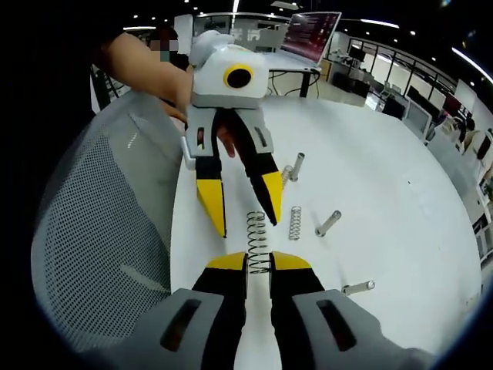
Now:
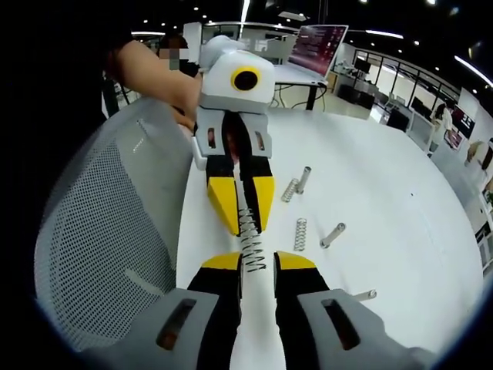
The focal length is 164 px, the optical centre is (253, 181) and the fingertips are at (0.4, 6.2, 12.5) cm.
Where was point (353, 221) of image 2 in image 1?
[349, 208]
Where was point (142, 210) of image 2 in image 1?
[136, 202]
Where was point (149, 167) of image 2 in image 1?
[141, 161]
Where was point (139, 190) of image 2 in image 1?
[132, 183]
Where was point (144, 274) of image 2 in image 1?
[139, 268]
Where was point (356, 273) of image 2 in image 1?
[352, 261]
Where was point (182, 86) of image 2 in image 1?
[172, 81]
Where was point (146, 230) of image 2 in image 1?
[140, 223]
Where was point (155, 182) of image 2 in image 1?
[150, 175]
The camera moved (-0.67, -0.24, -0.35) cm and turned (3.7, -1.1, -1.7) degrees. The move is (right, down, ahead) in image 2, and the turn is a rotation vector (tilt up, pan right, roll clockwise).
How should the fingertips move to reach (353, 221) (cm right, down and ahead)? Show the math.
In image 1: (349, 208)
Lens distortion: too large to triangulate
Depth ~ 25.3 cm
Right of the camera ~ 18.5 cm
Down from the camera ~ 7.4 cm
From the fingertips = (right, down, depth) - fingertips = (18.5, 7.4, 25.3) - (0.4, 6.2, 12.5) = (18.1, 1.2, 12.8) cm
Between the fingers? no
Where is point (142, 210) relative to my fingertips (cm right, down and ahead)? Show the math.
In image 1: (136, 202)
Lens distortion: too large to triangulate
Depth ~ 19.8 cm
Right of the camera ~ -16.2 cm
Down from the camera ~ 4.2 cm
From the fingertips = (right, down, depth) - fingertips = (-16.2, 4.2, 19.8) - (0.4, 6.2, 12.5) = (-16.6, -2.0, 7.3) cm
Between the fingers? no
